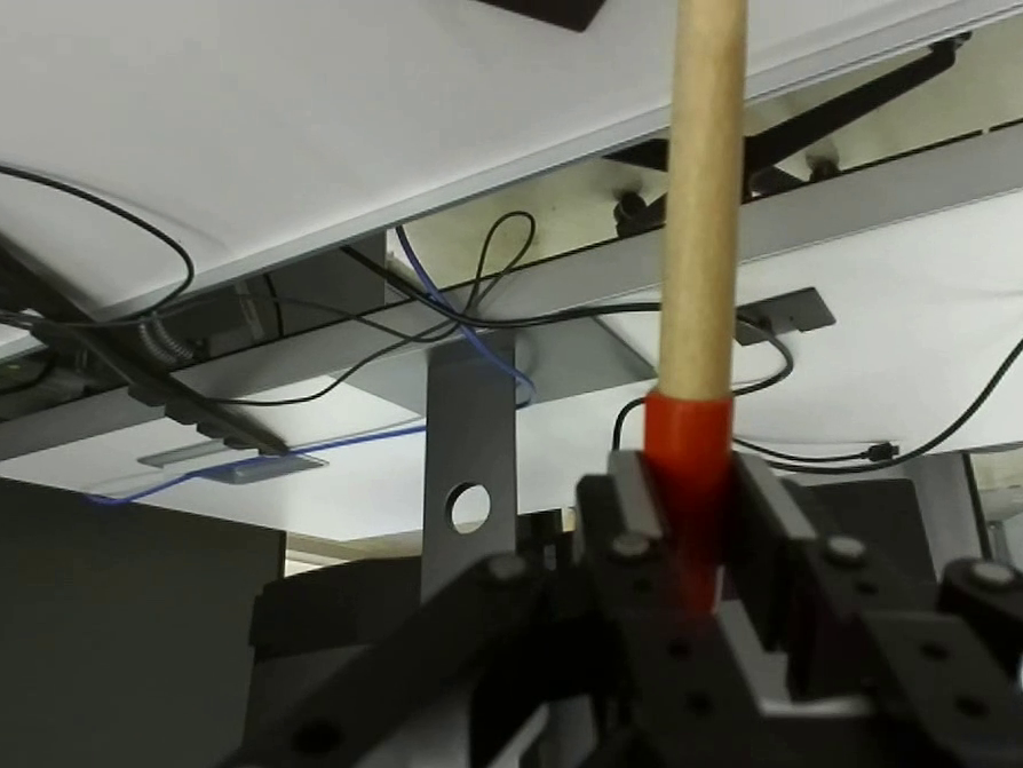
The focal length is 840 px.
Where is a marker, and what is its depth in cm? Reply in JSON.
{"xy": [699, 230], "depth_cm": 15.5}
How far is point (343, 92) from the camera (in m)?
0.398
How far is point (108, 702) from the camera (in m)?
1.170
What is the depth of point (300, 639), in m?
0.800
